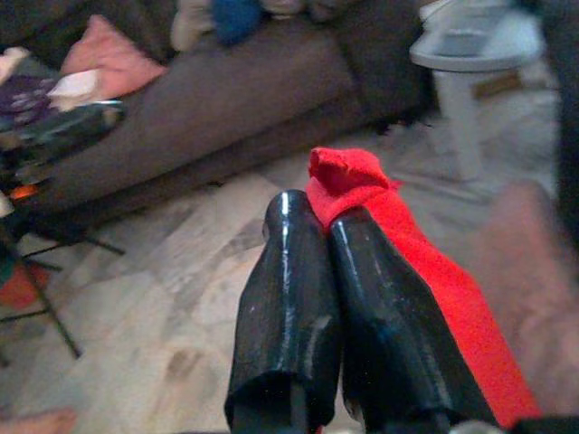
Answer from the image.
Given pixel (330, 259) and pixel (554, 239), return the one closer to the camera. Answer: Pixel (330, 259)
Given pixel (564, 267) and pixel (292, 22), return the one closer to the camera. Answer: Pixel (564, 267)
Given pixel (178, 376) and pixel (386, 279), return the one closer to the camera. Answer: Pixel (386, 279)
Compute the depth of pixel (328, 17) in camera coordinates. Answer: 91.8 centimetres
Based on this photo, what's the distance between pixel (564, 267) and pixel (554, 239)? Answer: 4.2 centimetres
Between pixel (178, 376) and pixel (328, 17), how far is it? Answer: 103.5 centimetres
